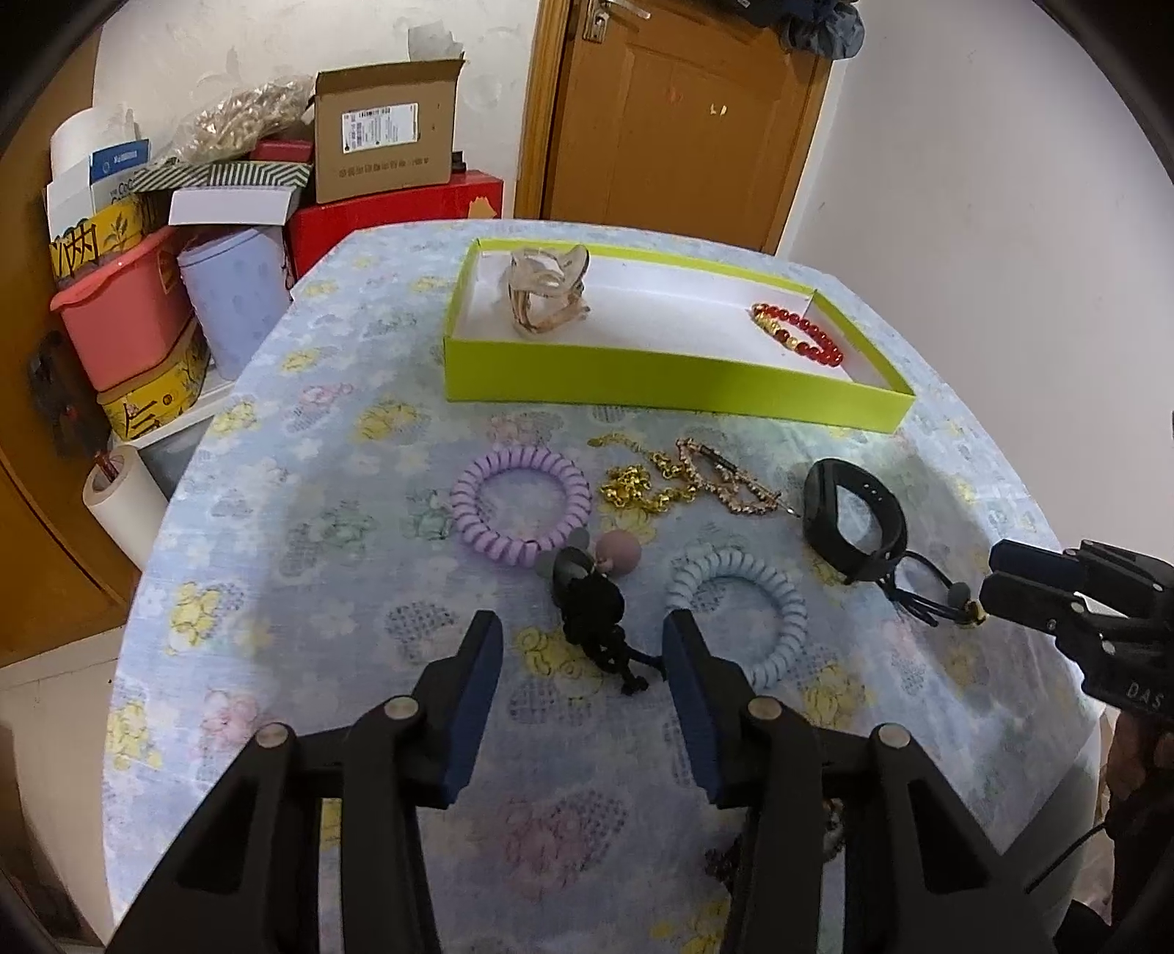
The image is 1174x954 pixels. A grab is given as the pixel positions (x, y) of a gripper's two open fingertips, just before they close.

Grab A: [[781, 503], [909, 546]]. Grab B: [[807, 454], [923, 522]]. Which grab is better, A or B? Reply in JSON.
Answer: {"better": "A", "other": "slips"}

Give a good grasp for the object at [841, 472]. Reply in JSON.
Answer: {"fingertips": [[787, 463], [909, 582]]}

